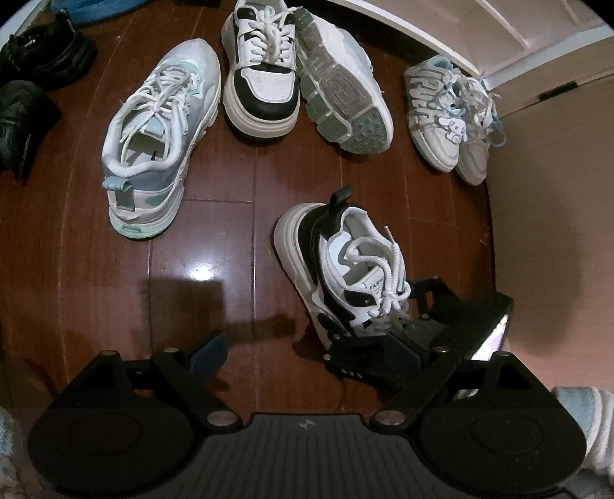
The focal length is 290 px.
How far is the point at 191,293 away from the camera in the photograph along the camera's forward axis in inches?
11.89

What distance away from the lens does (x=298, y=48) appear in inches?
12.53

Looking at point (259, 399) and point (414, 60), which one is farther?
point (414, 60)

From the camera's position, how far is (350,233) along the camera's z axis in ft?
0.978

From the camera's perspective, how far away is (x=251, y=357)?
0.324 m

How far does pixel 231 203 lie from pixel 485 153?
0.467m

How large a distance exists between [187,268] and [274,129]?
0.187 metres

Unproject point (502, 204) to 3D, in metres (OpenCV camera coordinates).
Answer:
(0.404, -0.133, 0.480)

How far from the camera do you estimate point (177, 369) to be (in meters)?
0.080

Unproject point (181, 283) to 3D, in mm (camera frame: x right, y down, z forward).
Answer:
(-138, 16, 298)

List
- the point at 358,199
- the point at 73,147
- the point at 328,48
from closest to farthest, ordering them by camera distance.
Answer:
the point at 73,147, the point at 328,48, the point at 358,199

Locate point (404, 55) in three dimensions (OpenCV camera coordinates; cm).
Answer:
(21.3, -46.2, 46.7)

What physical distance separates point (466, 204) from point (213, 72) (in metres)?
0.490

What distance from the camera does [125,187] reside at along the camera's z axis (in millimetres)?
193

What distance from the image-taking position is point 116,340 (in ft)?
0.867

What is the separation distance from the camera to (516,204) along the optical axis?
44.8 cm

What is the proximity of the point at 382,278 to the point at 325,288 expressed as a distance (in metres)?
0.059

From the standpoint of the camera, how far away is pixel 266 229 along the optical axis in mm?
338

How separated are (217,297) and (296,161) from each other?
0.645 ft

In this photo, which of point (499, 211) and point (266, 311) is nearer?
point (266, 311)

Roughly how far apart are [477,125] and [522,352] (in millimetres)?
430

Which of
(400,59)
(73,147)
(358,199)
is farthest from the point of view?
(400,59)

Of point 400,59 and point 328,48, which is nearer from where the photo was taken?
point 328,48
